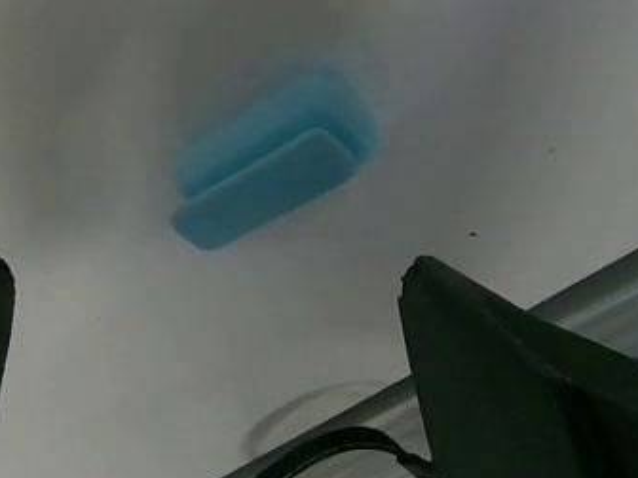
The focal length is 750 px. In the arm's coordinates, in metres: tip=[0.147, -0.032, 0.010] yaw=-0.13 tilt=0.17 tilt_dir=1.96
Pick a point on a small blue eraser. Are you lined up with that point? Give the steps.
Small blue eraser: at (274, 160)
Where the gripper would land: (211, 231)
Error right in the picture ≈ 0.013 m
Error up in the picture ≈ 0.020 m
Picture right, in the arm's axes = (cos(yaw), sin(yaw)) = (cos(-0.13), sin(-0.13)) = (0.992, -0.130)
Picture up, in the arm's axes = (-sin(yaw), cos(yaw)) = (0.130, 0.992)
Move = error right × picture right + error up × picture up = 0.013 × (0.992, -0.130) + 0.020 × (0.130, 0.992) = (0.015, 0.018) m
Target = tip + move = (0.147, -0.032) + (0.015, 0.018) = (0.162, -0.014) m
Distance to move = √(0.015² + 0.018²) = 0.023 m
Lined up (within 0.02 m)? 0.023 ≥ 0.02, so no
